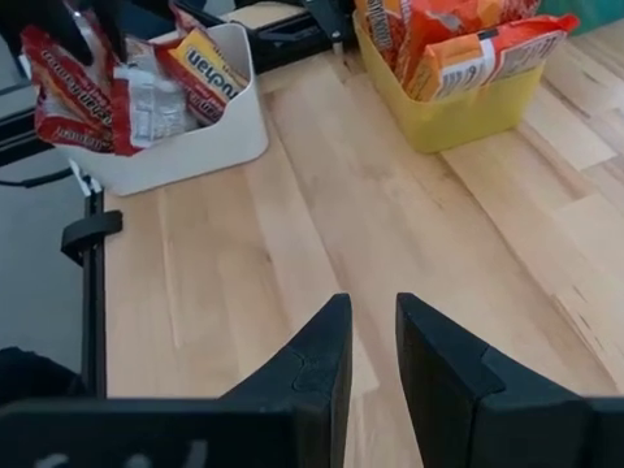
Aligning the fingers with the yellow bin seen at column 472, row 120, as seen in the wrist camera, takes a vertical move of 2 cm up.
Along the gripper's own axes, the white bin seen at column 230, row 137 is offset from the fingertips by 11 cm left, 0 cm up and 32 cm forward.
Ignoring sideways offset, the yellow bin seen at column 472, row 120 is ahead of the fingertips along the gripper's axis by 29 cm.
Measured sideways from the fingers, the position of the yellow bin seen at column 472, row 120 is 11 cm right.
